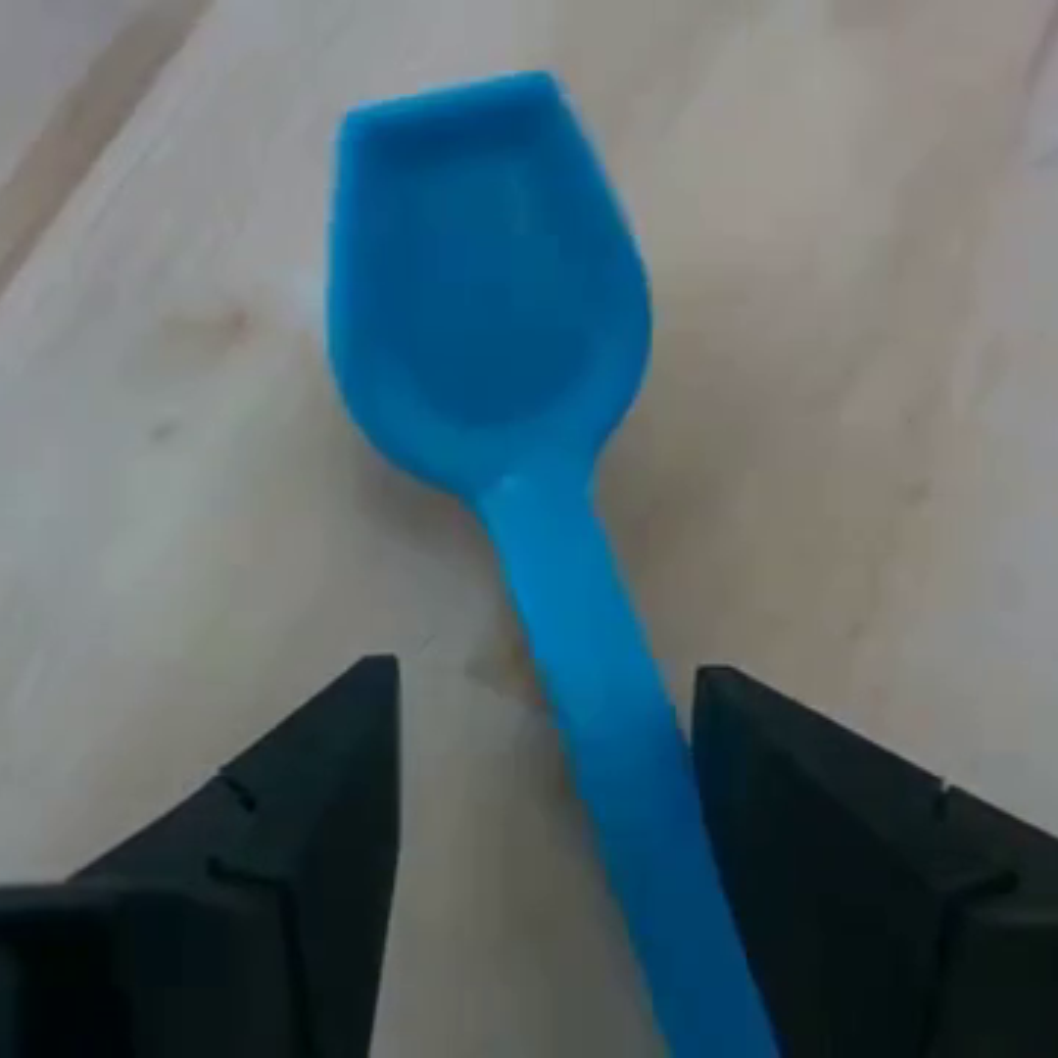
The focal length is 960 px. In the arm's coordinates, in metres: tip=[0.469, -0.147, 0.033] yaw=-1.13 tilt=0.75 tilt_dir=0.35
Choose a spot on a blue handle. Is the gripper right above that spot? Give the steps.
Blue handle: pixel (618, 721)
Where the gripper would land: (553, 714)
Offset right in the image ~ 0.008 m
Offset up in the image ~ -0.002 m
Image right, in the arm's axes = (cos(yaw), sin(yaw)) = (cos(-1.13), sin(-1.13)) = (0.427, -0.904)
Image up, in the arm's axes = (-sin(yaw), cos(yaw)) = (0.904, 0.427)
Move = offset right * image right + offset up * image up = 0.008 * (0.427, -0.904) + (-0.002) * (0.904, 0.427) = (0.002, -0.008) m
Goal = tip + move = (0.469, -0.147) + (0.002, -0.008) = (0.471, -0.155) m
Length of the move = sqrt(0.002**2 + (-0.008)**2) = 0.008 m
Lined up (within 0.02 m)? 0.008 < 0.02, so yes
